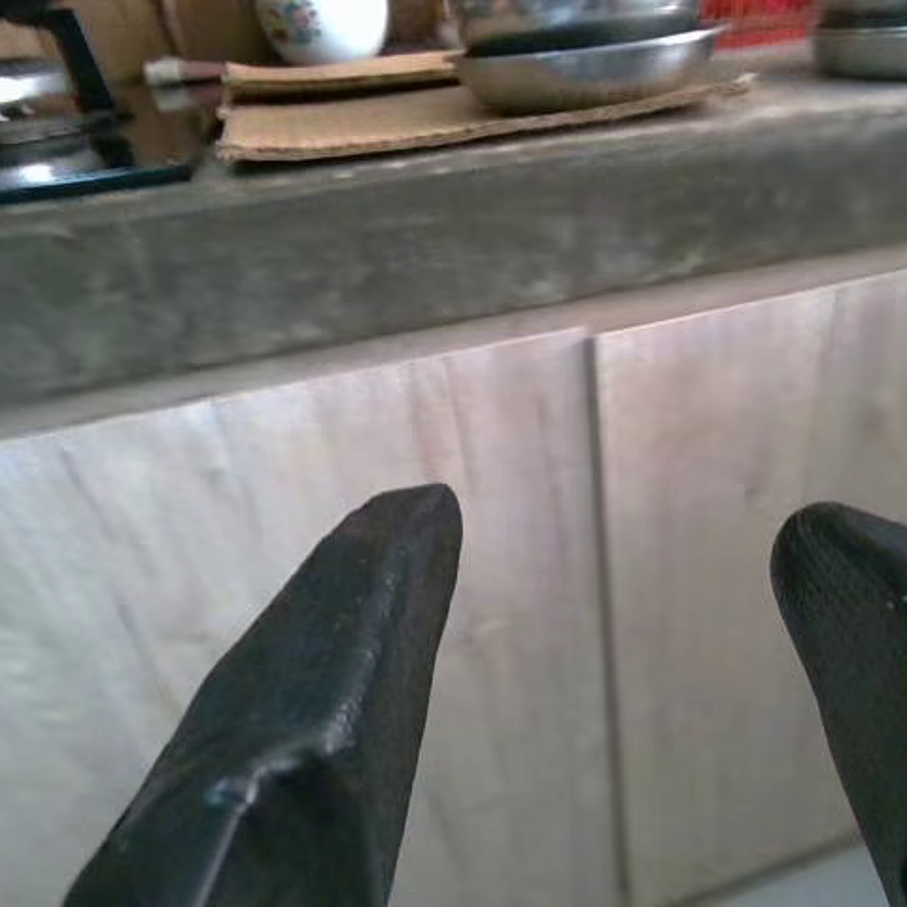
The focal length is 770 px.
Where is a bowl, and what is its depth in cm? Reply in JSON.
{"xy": [611, 74], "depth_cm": 39.9}
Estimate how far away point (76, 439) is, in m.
0.359
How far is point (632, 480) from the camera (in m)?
0.500
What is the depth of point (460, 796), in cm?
59.5
